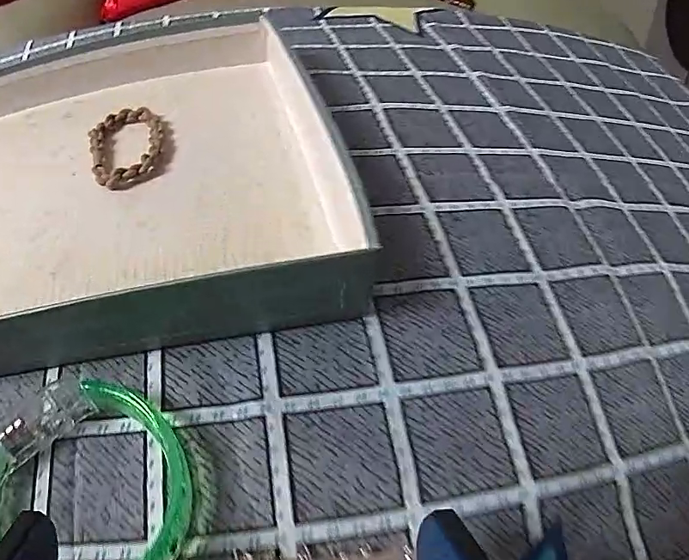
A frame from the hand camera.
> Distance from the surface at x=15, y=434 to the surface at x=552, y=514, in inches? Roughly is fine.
7 in
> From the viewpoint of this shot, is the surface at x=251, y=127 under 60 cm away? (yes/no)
yes
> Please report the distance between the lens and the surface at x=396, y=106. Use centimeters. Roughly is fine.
29 cm
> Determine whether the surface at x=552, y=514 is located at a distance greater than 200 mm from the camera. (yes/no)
no
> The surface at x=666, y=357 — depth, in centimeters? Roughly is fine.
20 cm
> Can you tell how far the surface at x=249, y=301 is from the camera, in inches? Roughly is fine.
7 in
